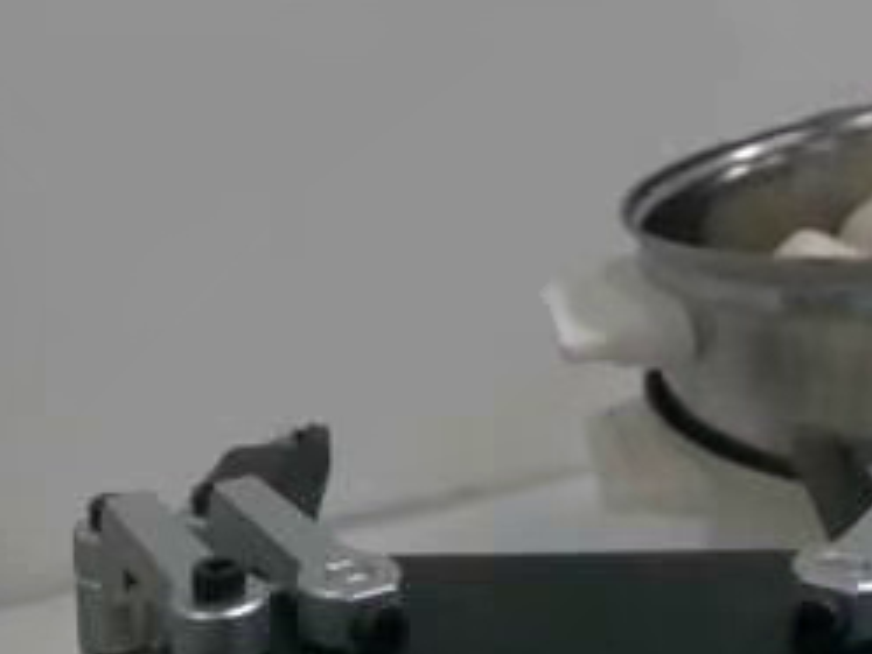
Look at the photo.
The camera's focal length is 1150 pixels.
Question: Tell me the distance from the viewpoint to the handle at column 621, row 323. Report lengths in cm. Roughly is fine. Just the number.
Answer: 40

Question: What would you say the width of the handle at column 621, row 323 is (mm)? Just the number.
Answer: 43

